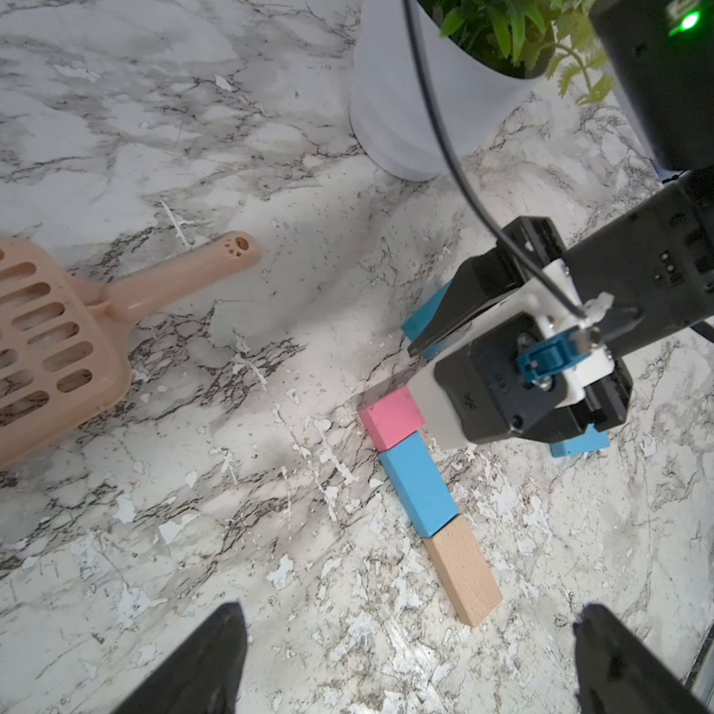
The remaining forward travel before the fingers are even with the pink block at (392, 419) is 172 millimetres.
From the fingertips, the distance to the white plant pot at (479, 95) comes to 278 millimetres.
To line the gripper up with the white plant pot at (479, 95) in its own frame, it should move 45 millimetres right and 119 millimetres up.
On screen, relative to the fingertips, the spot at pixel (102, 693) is lower.
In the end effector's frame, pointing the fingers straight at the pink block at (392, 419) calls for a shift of 10 millimetres left and 57 millimetres down.
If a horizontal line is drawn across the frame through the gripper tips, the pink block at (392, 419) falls above it.
